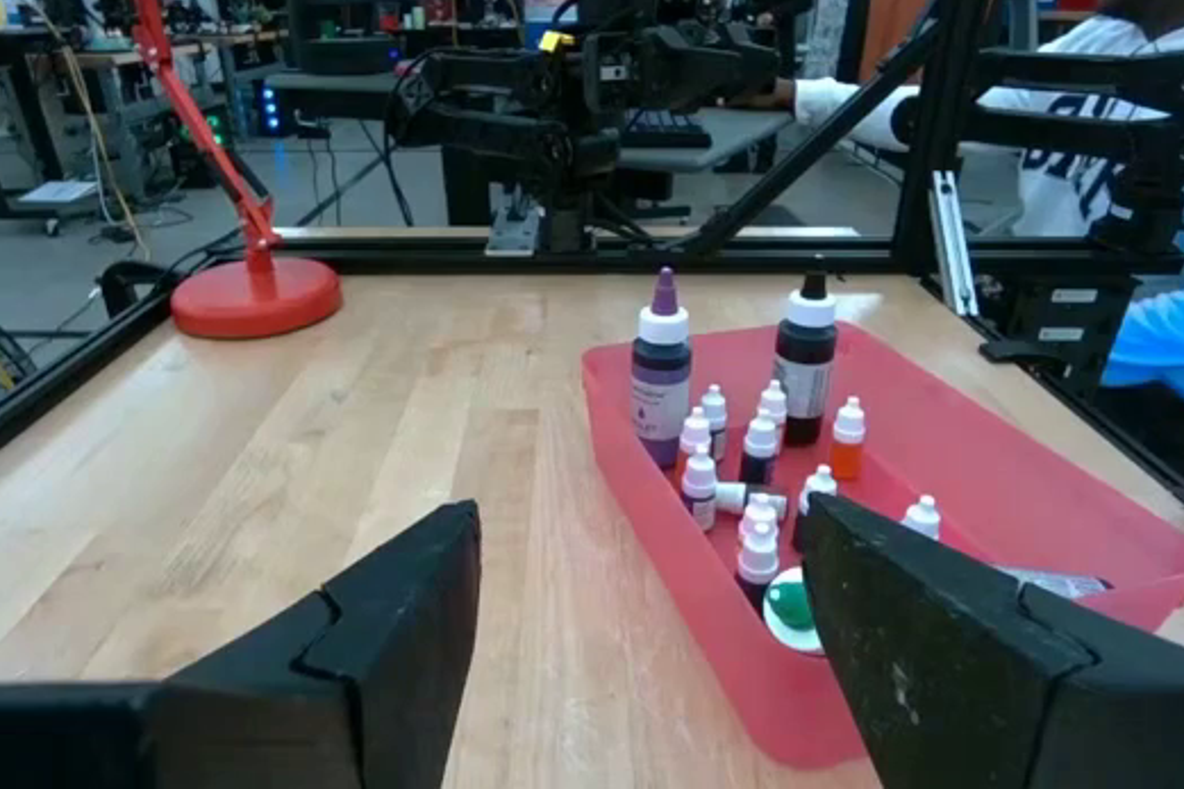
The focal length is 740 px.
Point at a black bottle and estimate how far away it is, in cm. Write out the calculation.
Location: (807, 358)
Endpoints: (799, 447), (810, 277)
Apparent span = √((810 - 799)² + (447 - 277)²) = 170 px
Physical span ≈ 10.8 cm
Depth = focal length × physical span / apparent span = 740 × 10.8 / 170 = 47.0 cm
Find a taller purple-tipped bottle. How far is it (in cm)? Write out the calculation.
Location: (664, 369)
Endpoints: (632, 368), (689, 368)
Apparent span = 689 - 632 = 57 px
Physical span ≈ 3.2 cm
Depth = focal length × physical span / apparent span = 740 × 3.2 / 57 = 41.5 cm
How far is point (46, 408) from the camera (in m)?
0.52
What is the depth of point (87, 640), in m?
0.34
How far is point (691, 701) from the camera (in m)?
0.31
